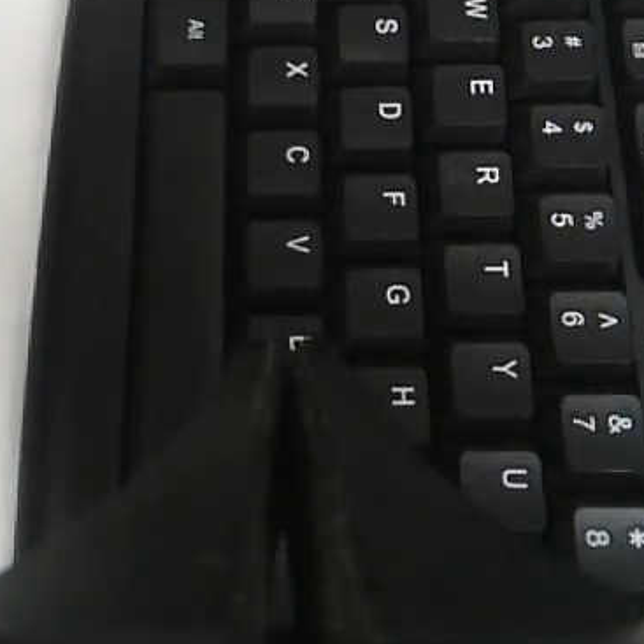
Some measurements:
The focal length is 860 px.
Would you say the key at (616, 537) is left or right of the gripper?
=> right
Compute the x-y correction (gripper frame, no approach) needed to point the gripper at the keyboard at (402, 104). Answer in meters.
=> right 0.025m, up 0.031m
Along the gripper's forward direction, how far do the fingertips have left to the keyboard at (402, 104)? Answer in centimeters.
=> 7.0cm
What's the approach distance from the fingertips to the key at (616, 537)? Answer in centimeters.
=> 1.8cm
